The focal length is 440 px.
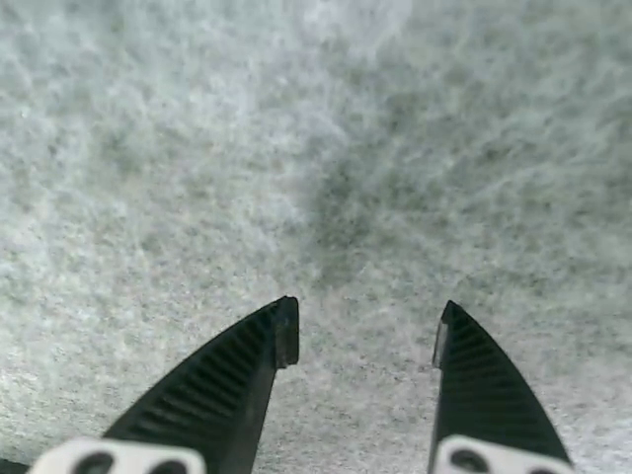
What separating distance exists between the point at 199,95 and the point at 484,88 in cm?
5.9

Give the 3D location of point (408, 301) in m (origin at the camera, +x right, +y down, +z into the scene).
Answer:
(0.023, 0.018, 0.126)

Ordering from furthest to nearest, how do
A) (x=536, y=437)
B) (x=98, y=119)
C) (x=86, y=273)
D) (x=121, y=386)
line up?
(x=121, y=386) → (x=86, y=273) → (x=98, y=119) → (x=536, y=437)

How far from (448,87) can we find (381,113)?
14mm

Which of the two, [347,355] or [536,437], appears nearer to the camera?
[536,437]

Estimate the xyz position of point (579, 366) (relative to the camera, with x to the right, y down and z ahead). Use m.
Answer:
(0.076, 0.039, 0.134)

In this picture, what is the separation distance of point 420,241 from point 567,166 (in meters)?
0.036

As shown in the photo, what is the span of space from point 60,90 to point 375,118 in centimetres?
7.0

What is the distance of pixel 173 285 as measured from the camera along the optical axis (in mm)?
134

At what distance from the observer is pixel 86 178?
4.45 inches

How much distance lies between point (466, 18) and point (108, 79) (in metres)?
0.074

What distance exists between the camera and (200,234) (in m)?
0.120

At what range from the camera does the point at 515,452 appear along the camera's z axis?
0.075 m

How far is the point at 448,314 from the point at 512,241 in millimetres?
26

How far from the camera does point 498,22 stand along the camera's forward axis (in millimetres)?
80

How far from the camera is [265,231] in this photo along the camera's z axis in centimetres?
11.6

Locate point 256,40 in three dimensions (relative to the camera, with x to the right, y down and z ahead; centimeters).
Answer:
(-1.4, -3.8, 8.7)

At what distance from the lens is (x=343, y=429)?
6.78 inches

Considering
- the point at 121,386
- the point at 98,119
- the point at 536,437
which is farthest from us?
the point at 121,386

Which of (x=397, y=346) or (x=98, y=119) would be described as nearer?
(x=98, y=119)

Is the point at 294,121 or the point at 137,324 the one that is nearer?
the point at 294,121

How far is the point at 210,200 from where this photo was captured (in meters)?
0.112

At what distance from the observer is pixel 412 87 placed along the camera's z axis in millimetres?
89
